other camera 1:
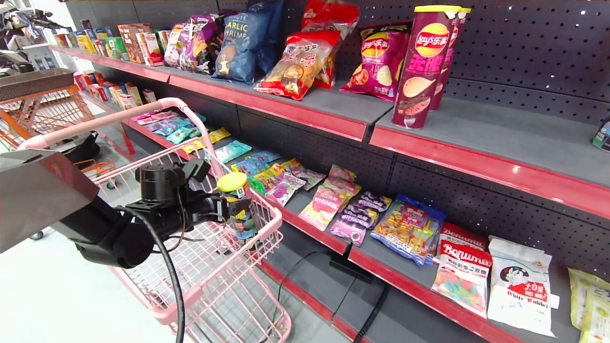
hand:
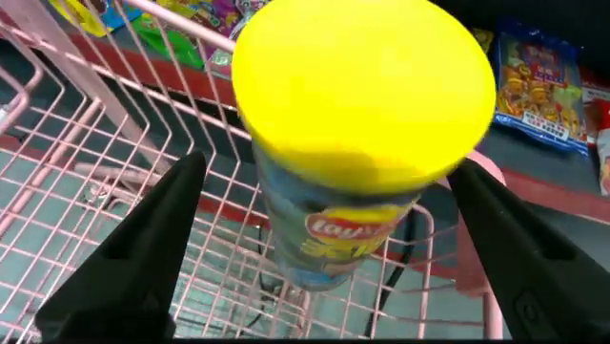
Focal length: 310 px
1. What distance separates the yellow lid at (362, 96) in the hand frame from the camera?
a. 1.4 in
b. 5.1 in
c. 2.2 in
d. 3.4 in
d.
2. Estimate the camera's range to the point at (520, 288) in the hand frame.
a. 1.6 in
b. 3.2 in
b.
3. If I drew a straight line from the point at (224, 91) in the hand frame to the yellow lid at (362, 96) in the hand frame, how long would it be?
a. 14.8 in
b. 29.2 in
a.
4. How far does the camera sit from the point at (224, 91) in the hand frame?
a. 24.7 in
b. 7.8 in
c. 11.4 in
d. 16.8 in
d.
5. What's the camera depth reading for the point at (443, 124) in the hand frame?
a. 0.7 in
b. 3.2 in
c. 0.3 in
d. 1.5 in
b.
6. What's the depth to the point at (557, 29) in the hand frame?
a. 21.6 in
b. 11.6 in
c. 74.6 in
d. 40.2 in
a.
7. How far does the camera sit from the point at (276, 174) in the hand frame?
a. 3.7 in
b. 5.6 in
a.
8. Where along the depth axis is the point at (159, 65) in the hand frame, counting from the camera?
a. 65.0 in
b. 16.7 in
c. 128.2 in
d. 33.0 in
b.
